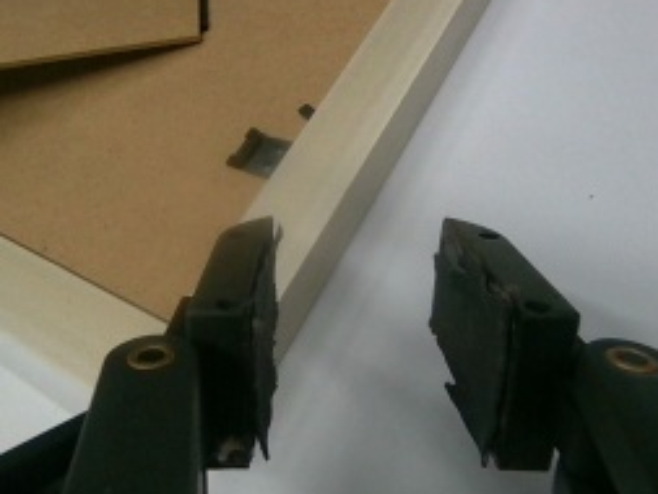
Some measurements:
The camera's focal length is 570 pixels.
In this image, the small metal hook at (261, 152) is behind the surface at (243, 401) by roughly 9.2 cm.
The distance between the camera and the surface at (552, 178) comes out to 16.0 cm.
In this image, the depth of the surface at (617, 276) is roughly 14.2 cm.
Measured from the camera, the farther of the surface at (188, 224) and the surface at (219, 414) is the surface at (188, 224).
A straight line from the surface at (188, 224) to the small metal hook at (261, 152) would be 3.1 cm long.
From where the picture was taken, the surface at (128, 110) is about 18.8 cm away.
From the viewpoint of this photo, the surface at (583, 248) is 14.8 cm away.
The straight-line distance between the surface at (583, 248) and the surface at (128, 110) is 14.7 cm.
